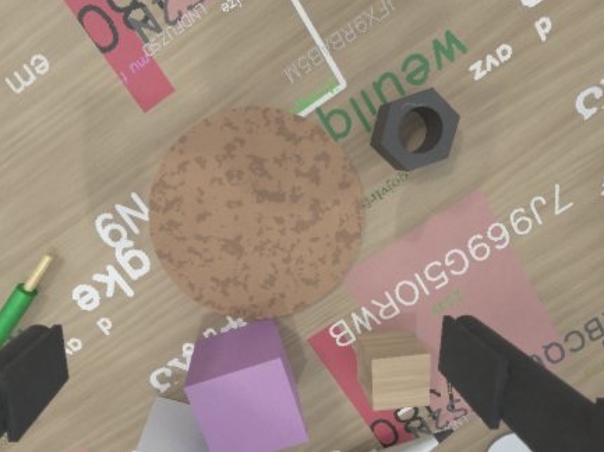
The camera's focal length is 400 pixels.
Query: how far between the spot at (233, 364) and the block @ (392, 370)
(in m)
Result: It's about 0.062 meters.
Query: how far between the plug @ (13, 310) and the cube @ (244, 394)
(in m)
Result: It's about 0.099 meters.
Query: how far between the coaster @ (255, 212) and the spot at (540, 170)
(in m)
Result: It's about 0.117 meters.
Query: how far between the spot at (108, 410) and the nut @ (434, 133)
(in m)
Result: It's about 0.181 meters.
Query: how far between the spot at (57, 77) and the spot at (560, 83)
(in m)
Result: It's about 0.191 meters.
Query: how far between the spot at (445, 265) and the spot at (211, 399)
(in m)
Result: It's about 0.111 meters.
